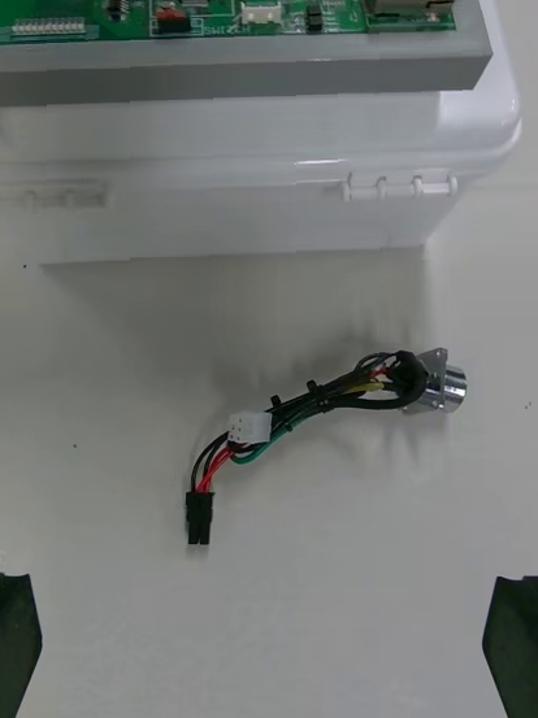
Question: Which one is farther, camera-wise: pixel [213, 1] or pixel [485, 236]?
Answer: Pixel [485, 236], it's more distant.

Question: Estimate depth: pixel [422, 551].
Answer: Roughly 10.6 inches from the viewpoint.

Question: From the camera, how far is pixel [4, 717]?
Answer: 3.2 inches from the camera.

Question: Need to know the nearer one: pixel [409, 340] or pixel [269, 616].
Answer: Pixel [269, 616], by the look of it.

